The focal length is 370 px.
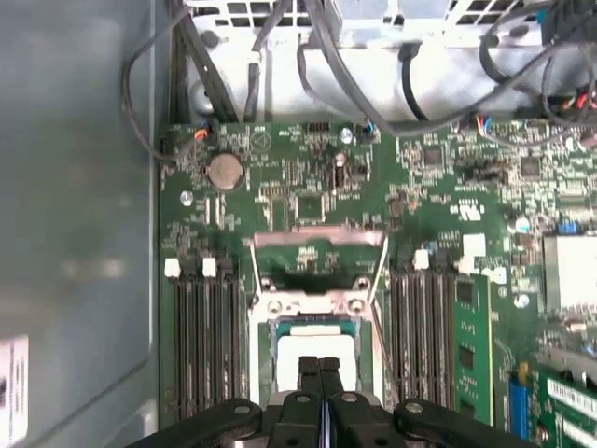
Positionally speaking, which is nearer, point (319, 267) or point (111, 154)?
point (111, 154)

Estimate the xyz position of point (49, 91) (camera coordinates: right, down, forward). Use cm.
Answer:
(-8.5, -4.7, 12.6)

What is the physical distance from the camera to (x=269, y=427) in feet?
0.337

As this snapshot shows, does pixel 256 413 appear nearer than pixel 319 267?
Yes

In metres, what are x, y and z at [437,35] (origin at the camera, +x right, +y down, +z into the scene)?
(0.056, -0.077, 0.147)

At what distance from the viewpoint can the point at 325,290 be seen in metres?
0.211

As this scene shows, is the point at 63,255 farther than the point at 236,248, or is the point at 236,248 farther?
the point at 236,248

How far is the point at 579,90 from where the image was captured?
214 millimetres

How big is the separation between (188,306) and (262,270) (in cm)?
4.7

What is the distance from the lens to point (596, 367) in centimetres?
16.0

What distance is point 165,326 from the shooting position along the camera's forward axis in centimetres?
21.3

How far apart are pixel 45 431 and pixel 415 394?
17.8 cm

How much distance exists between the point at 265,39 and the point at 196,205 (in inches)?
4.43

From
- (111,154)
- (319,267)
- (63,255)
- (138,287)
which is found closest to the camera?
(63,255)

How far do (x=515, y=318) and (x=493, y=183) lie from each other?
0.262ft

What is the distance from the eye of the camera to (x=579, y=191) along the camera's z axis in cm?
21.8

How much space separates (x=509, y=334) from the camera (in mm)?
213

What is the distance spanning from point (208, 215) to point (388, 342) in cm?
12.7

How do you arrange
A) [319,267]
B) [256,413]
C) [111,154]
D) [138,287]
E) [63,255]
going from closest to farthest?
1. [256,413]
2. [63,255]
3. [111,154]
4. [138,287]
5. [319,267]

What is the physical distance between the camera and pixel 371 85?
23.3cm

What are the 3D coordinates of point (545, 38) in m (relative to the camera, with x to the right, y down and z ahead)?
(0.120, -0.091, 0.176)

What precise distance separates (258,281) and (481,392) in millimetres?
128

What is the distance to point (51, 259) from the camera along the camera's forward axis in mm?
126
